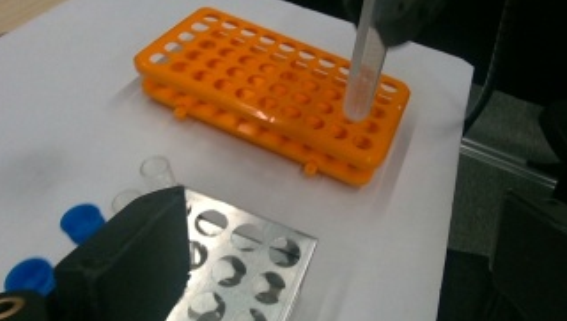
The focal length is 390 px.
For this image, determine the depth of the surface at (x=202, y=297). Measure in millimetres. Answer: 198
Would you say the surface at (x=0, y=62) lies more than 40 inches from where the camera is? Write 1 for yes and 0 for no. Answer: 0
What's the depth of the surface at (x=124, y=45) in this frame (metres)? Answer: 0.450
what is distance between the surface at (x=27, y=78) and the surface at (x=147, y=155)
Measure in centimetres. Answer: 15.8
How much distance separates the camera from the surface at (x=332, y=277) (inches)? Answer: 11.5
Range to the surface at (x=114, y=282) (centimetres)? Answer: 6.2
